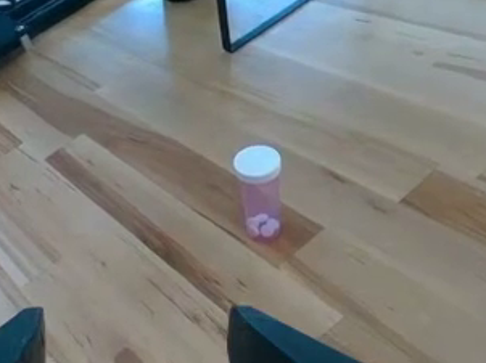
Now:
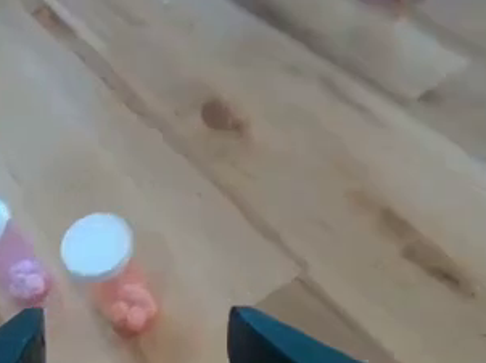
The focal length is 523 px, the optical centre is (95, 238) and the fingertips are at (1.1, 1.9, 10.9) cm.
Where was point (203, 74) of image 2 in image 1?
[115, 317]
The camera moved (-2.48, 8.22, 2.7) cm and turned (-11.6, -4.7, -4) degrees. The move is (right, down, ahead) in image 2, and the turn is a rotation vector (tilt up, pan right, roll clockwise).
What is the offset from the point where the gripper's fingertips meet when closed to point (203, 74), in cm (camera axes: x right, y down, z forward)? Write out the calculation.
Same point in image 1: (115, 317)
Lens distortion: small
Without the rotation = (115, 317) rotated by (11.6, 4.7, 4) degrees = (156, 213)
Parallax in y = 213 − 74 = 139 px
Pixels from centre = 213 − 238 = -25 px
Depth = (focal length × move down − pixels from centre × move ahead) / parallax = (523 × 8.22 − (-25) × 2.7) / 139 = (4299.06 − (-67.5)) / 139 = 4366.56 / 139 = 31.4 cm
Right of the camera = (x − centre x) × depth / focal length = (203 − 95) × 31.4 / 523 = 6.5 cm
Down from the camera = (y − centre y) × depth / focal length = (74 − 238) × 31.4 / 523 = -9.8 cm
From the fingertips = (right, down, depth) − fingertips = (6.5, -9.8, 31.4) − (1.1, 1.9, 10.9) = (5.4, -11.7, 20.5) cm
Between the fingers? no
